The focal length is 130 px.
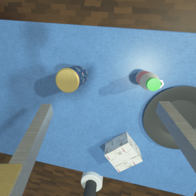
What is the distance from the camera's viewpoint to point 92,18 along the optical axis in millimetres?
1231

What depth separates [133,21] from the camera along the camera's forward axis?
1.206 metres

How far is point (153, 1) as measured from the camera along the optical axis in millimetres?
1153

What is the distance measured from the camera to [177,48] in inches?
16.10

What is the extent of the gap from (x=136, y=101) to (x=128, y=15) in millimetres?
1044

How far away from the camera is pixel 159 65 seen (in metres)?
0.426

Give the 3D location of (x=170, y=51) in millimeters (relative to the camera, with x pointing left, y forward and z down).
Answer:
(-211, 413, -136)

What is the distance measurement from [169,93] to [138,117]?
12.3cm

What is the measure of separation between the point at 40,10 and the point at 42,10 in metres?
0.017

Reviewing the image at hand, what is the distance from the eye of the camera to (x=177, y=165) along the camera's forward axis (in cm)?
51.4

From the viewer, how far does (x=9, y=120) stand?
54.6 cm

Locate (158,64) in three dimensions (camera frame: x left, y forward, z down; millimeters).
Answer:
(-182, 426, -101)

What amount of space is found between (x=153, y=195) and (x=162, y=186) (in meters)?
1.484

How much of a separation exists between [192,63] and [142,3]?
1.025m

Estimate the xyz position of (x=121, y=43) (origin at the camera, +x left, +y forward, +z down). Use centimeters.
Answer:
(-7.2, 42.0, -16.7)

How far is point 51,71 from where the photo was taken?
1.536ft

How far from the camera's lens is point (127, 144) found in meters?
0.434

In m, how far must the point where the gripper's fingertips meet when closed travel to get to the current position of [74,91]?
0.357

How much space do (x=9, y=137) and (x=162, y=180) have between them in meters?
0.658
